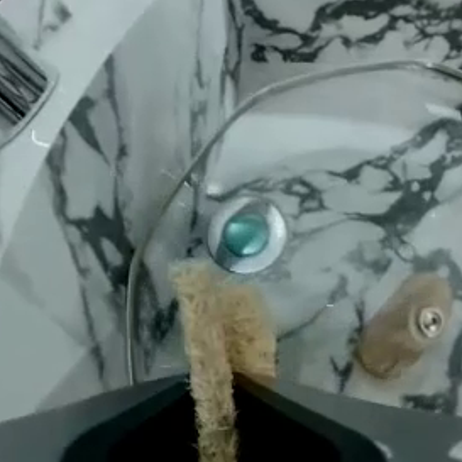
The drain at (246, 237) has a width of 5.8cm.
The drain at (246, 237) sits 18.5cm from the camera.
